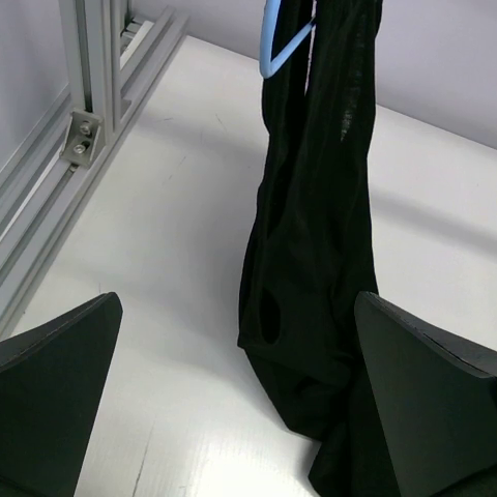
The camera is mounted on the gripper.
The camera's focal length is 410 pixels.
(1) Checking alignment with the black garment at column 309, row 254: does the arm go left or right? Tell me briefly.
Solution: Going by the photo, right.
(2) fingertips to the black garment at column 309, row 254, forward component along the approach axis only? A rough figure will do. Tell me briefly.
Solution: Estimated 15 centimeters.
